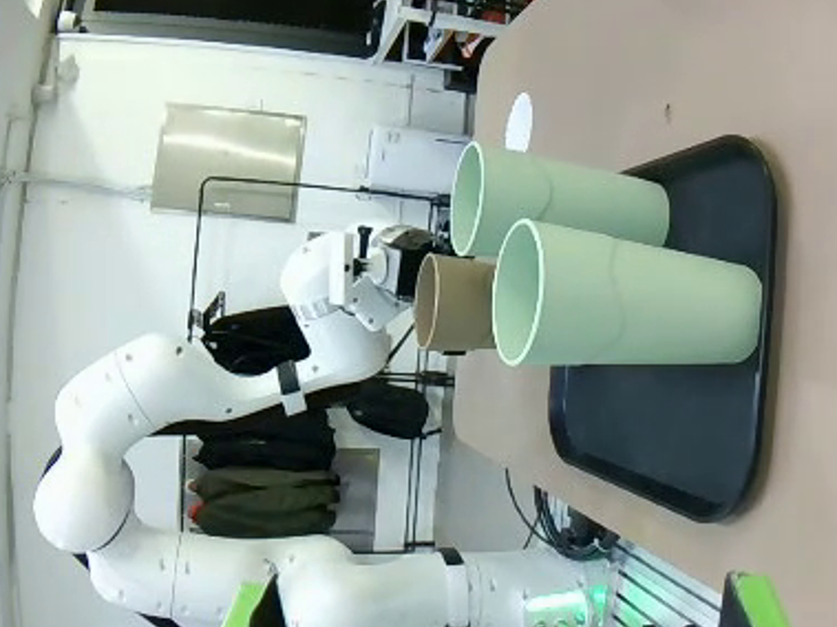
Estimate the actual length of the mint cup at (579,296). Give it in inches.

6.8

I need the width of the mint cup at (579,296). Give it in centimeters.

7.2

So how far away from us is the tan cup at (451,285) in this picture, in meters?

0.659

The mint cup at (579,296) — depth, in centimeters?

43.9

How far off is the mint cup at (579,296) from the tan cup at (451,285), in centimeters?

23.6

